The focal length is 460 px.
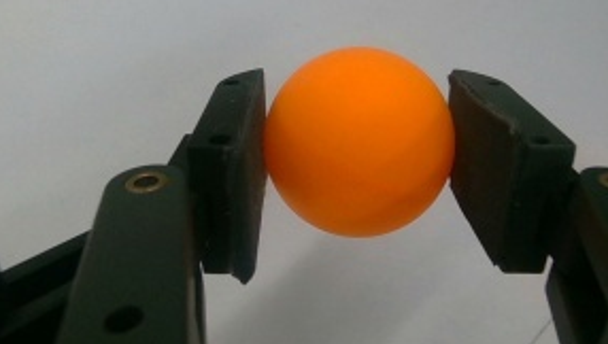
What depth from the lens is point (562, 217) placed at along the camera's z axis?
79mm

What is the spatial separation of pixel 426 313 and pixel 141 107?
13.5 centimetres

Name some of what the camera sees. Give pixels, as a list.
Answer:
- orange ball (360, 143)

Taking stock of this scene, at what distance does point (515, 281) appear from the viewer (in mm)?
167

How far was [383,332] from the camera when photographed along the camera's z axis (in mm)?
156

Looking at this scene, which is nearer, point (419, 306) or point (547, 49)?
point (419, 306)

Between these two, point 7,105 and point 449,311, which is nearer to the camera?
point 449,311

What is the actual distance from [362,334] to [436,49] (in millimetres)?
135

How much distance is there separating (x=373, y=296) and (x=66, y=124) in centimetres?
13.4

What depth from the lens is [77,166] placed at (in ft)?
0.578

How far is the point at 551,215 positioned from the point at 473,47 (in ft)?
0.518

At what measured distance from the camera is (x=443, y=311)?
16.1 cm

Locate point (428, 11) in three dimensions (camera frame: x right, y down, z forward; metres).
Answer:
(0.063, -0.082, 0.228)

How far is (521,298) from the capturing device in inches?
6.49

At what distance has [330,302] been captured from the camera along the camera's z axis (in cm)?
16.0

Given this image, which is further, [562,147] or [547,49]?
[547,49]

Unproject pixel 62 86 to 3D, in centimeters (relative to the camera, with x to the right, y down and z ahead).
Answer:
(-9.9, -3.5, 19.2)

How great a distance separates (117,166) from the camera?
0.177 m
